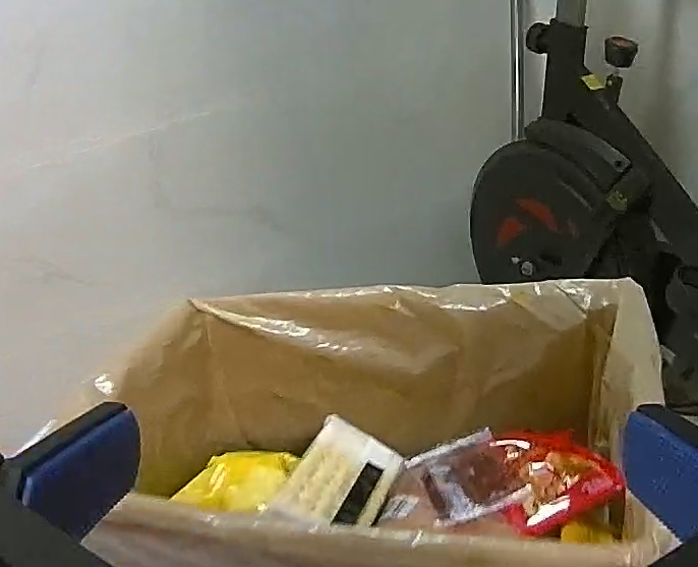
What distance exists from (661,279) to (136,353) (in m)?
0.972

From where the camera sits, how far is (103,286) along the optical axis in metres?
1.252

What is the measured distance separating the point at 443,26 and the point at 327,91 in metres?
0.294

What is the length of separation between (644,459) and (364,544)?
17.9 cm

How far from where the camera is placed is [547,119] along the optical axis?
48.99 inches

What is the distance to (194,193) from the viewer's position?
1292 mm

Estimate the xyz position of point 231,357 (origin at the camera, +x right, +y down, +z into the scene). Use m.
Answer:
(-0.078, 0.050, 0.501)

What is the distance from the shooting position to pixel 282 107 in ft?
4.376

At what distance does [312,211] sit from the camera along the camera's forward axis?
141.9 cm

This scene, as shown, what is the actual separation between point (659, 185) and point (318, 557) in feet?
3.232

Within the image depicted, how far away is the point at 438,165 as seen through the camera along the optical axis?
60.40 inches

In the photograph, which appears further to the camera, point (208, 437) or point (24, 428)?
point (24, 428)

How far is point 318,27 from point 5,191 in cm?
62.6

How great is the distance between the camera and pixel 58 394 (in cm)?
125.8

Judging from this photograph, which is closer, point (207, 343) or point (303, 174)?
point (207, 343)

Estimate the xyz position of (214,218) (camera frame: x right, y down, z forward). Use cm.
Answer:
(-23.8, -11.3, 132.5)

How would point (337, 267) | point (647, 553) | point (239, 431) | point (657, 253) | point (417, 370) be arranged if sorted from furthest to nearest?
point (337, 267)
point (657, 253)
point (239, 431)
point (417, 370)
point (647, 553)

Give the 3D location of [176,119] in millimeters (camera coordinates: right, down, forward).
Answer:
(-293, -274, 1243)

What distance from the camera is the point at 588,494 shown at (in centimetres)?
34.6

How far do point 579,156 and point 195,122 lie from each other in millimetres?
647

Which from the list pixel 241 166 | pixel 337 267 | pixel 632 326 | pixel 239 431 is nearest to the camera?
pixel 632 326

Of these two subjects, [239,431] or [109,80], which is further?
[109,80]

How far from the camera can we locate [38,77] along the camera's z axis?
1109 millimetres
